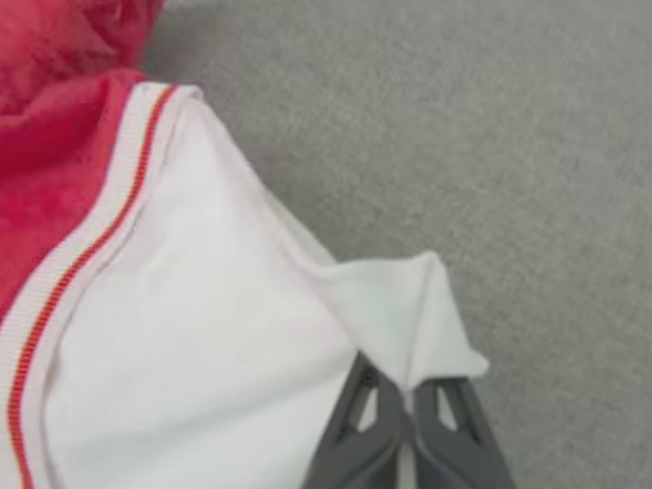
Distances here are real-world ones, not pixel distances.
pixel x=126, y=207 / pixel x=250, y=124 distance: 59 millimetres
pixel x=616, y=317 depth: 194 millimetres
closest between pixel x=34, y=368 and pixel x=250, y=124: Pixel x=34, y=368
